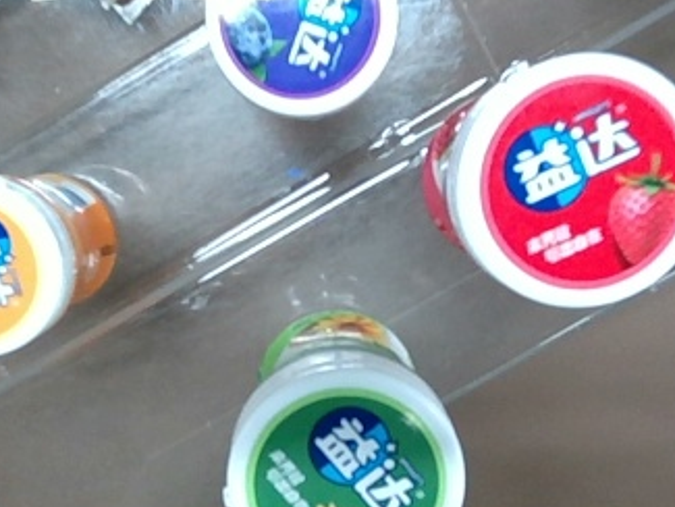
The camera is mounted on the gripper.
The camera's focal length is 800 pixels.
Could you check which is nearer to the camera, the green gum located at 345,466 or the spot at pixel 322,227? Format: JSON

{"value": "green gum located at 345,466"}

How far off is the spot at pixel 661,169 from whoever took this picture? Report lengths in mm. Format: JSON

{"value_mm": 172}

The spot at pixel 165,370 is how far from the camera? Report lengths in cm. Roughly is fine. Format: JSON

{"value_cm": 26}

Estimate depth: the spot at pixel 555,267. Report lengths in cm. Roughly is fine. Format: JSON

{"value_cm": 17}

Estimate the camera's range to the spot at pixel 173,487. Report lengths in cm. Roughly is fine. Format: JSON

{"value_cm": 26}

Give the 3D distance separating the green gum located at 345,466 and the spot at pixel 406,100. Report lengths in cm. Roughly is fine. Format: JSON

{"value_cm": 18}

